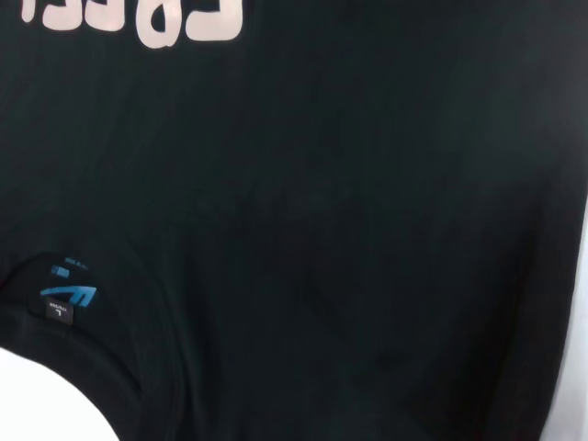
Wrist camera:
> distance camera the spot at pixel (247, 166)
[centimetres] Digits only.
25.7
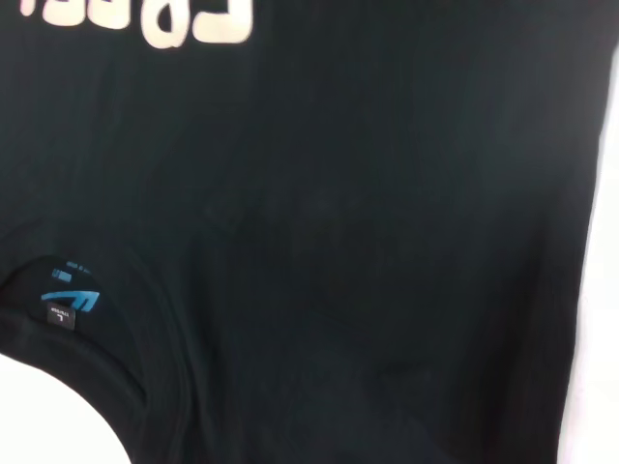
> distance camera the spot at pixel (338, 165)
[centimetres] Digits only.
24.7
